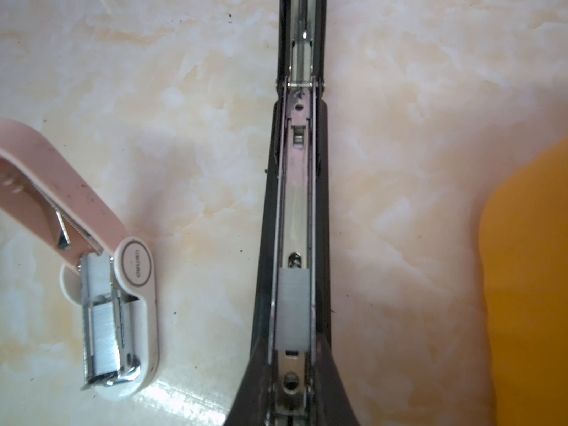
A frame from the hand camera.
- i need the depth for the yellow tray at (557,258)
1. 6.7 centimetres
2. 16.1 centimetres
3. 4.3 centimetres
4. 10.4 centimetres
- 1.
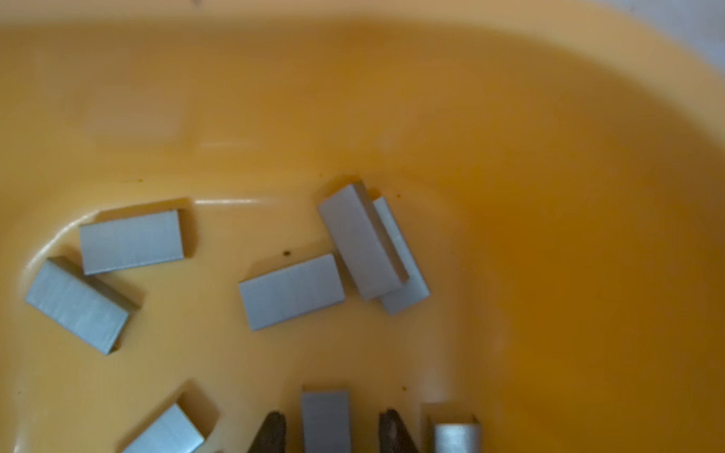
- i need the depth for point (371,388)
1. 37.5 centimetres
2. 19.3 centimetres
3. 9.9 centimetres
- 3.
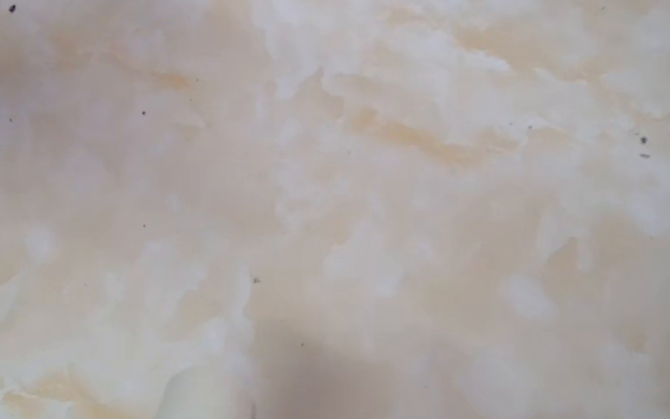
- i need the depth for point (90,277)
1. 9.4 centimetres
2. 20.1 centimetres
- 2.
